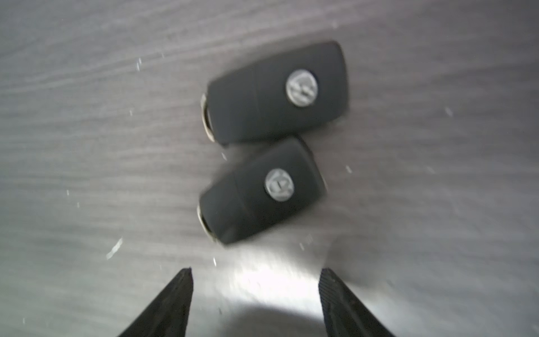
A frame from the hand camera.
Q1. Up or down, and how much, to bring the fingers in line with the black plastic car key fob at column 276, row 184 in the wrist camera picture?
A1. up 44 millimetres

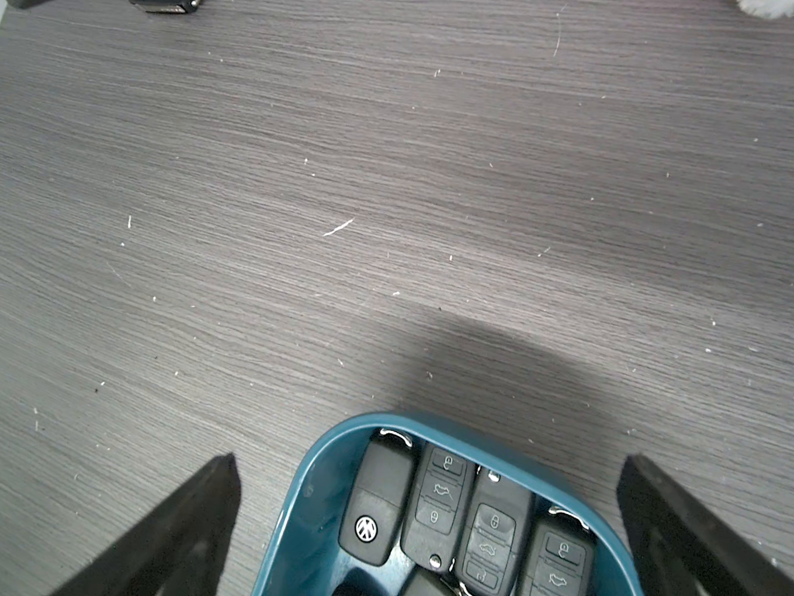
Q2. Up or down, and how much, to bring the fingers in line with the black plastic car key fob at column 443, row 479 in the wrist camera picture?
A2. down 112 millimetres

